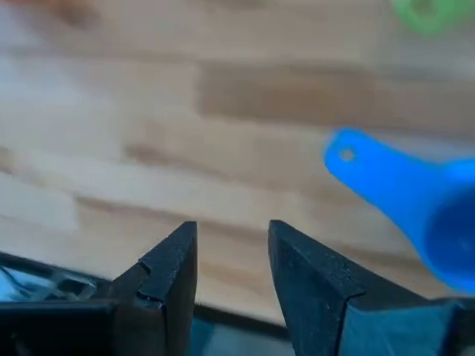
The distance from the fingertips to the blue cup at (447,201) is 14.1 centimeters.
